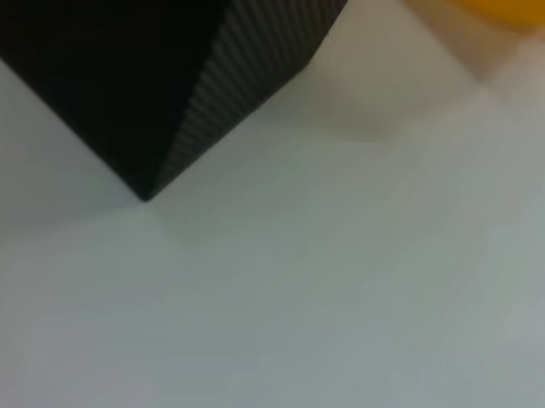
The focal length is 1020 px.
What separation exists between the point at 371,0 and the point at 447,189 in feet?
0.224

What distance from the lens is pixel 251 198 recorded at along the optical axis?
0.291 meters

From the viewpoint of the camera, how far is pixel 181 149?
26.0 centimetres

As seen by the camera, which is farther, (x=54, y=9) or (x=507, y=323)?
(x=507, y=323)

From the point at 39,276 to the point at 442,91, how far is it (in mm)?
142

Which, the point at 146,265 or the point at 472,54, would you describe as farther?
the point at 472,54

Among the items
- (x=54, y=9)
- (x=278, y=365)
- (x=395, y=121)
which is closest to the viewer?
(x=54, y=9)

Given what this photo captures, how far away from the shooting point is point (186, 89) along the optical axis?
22.2 cm

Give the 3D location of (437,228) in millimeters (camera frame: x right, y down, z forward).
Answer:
(49, 7, 305)

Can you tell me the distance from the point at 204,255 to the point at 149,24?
0.272 ft

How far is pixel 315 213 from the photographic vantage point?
29.5 centimetres

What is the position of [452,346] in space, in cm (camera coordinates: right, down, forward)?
(5.1, 4.1, 29.0)

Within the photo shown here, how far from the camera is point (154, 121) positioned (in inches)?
9.56

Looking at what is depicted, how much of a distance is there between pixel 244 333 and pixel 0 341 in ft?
0.209

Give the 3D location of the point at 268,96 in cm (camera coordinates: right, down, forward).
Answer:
(-0.1, -3.2, 30.1)

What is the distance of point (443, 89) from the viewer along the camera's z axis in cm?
32.7

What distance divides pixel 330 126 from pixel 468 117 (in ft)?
0.156

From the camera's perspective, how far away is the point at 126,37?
0.742 ft

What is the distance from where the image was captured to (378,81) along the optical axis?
321 mm

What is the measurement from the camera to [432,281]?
0.973 ft

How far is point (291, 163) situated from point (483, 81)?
0.076 meters

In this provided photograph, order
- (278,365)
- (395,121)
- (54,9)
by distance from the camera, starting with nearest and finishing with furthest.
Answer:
(54,9), (278,365), (395,121)
